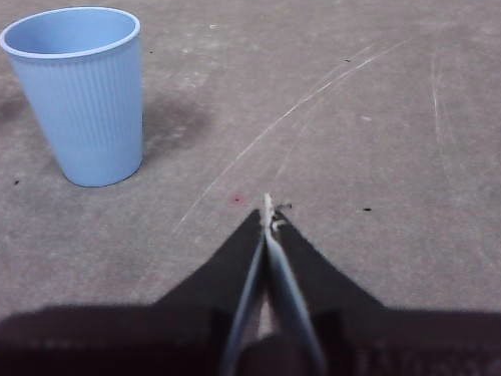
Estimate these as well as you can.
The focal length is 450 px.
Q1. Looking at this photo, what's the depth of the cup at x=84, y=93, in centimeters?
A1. 27 centimeters.

